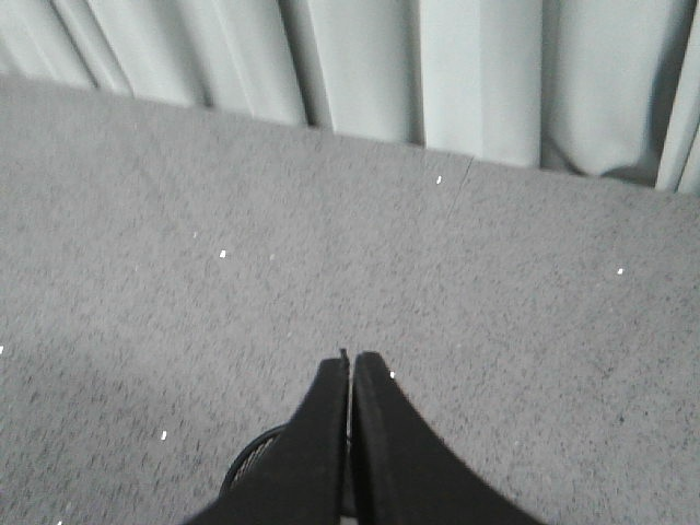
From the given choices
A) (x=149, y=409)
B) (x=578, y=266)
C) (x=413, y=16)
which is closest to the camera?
(x=149, y=409)

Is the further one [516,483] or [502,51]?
[502,51]

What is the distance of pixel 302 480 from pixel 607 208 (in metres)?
0.53

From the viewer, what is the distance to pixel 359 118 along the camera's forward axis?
63.8cm

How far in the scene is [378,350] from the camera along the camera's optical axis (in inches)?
18.13

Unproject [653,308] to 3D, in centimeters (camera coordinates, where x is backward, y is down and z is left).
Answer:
(-45.6, 4.9, -25.2)

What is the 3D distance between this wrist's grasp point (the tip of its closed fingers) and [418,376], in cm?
33.5

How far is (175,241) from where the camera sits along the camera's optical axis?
574 millimetres

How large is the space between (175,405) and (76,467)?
8.5 cm

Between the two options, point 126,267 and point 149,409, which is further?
point 126,267

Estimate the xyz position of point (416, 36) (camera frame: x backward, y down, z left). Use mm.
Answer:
(-562, -224, -65)

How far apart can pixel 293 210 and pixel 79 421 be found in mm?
281

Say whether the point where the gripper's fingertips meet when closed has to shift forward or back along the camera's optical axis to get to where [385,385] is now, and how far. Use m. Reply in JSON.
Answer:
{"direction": "back", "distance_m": 0.021}

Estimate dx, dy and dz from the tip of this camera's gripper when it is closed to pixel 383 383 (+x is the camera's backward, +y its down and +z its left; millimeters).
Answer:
(20, -8, -5)

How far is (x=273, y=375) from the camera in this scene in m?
0.46

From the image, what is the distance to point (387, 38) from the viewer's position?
55.5 centimetres

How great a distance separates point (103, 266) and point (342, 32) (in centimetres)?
34.6

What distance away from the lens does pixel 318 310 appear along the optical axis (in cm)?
49.5

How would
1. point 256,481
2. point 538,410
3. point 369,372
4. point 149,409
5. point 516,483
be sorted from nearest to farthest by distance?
point 256,481, point 369,372, point 516,483, point 538,410, point 149,409

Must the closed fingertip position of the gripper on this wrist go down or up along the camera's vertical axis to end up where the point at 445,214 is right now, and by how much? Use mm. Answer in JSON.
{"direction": "up", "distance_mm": 69}

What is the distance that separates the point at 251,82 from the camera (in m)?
0.65

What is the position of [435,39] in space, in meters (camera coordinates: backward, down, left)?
(-0.528, -0.207, -0.080)

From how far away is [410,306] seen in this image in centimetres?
48.6

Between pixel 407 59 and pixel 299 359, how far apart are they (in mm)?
338

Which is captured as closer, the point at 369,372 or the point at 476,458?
the point at 369,372

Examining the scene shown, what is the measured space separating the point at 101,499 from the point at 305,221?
0.31 metres

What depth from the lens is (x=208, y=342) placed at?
0.48 metres
